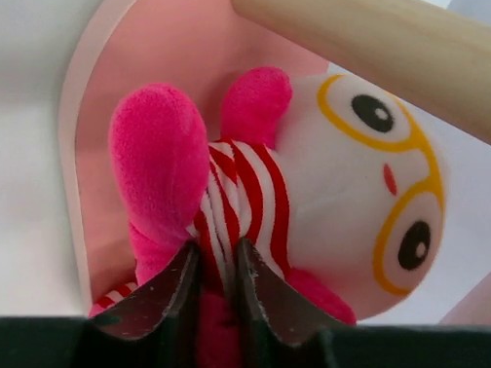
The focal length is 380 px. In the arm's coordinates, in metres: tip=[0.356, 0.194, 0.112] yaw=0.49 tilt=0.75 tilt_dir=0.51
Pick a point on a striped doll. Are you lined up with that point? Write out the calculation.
Striped doll: at (321, 171)
Where the gripper would land if it went straight down: (94, 132)
Gap right in the image ≈ 0.046 m
Gap up in the image ≈ 0.018 m (as if seen from straight overhead; perspective puts the point's pixel below the landing spot)
Image right, in the arm's axes = (cos(yaw), sin(yaw)) = (cos(0.49), sin(0.49)) = (0.882, 0.471)
Image up, in the arm's axes = (-sin(yaw), cos(yaw)) = (-0.471, 0.882)
Move = gap right × image right + gap up × image up = 0.046 × (0.882, 0.471) + 0.018 × (-0.471, 0.882) = (0.032, 0.038) m
New position = tip + move = (0.356, 0.194) + (0.032, 0.038) = (0.388, 0.232) m
Length of the move = √(0.032² + 0.038²) = 0.050 m
Lined up (within 0.02 m)? 0.050 ≥ 0.02, so no
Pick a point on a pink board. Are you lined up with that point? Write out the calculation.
Pink board: at (168, 26)
Where the gripper would land if it went straight down: (94, 132)
Gap right in the image ≈ 0.032 m
Gap up in the image ≈ 0.054 m
Image right, in the arm's axes = (cos(yaw), sin(yaw)) = (cos(0.49), sin(0.49)) = (0.882, 0.471)
Image up, in the arm's axes = (-sin(yaw), cos(yaw)) = (-0.471, 0.882)
Move = gap right × image right + gap up × image up = 0.032 × (0.882, 0.471) + 0.054 × (-0.471, 0.882) = (0.003, 0.063) m
New position = tip + move = (0.356, 0.194) + (0.003, 0.063) = (0.359, 0.257) m
Length of the move = √(0.003² + 0.063²) = 0.063 m
Lined up (within 0.02 m)? 0.063 ≥ 0.02, so no
